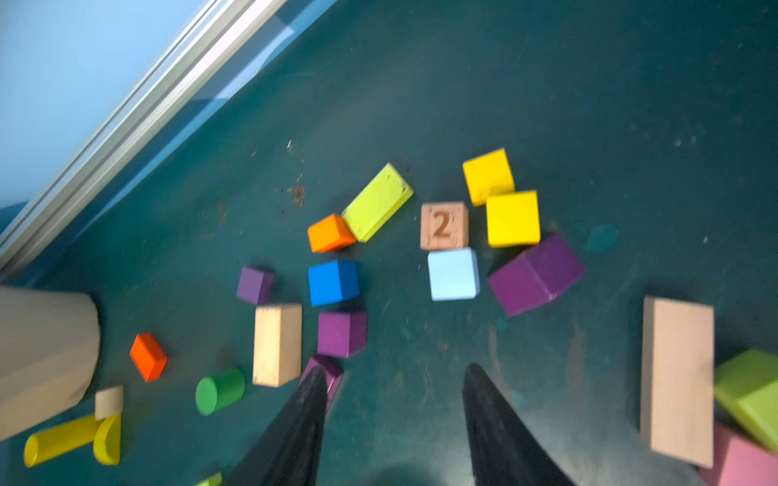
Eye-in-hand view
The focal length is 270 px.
- the wooden cube located at <442, 225> or the purple oblong brick farther away: wooden cube
- gripper opening for the wooden cube located at <442, 225> (cm): 3.3
- depth reading for the pale blue cube located at <452, 274> (cm): 18.3
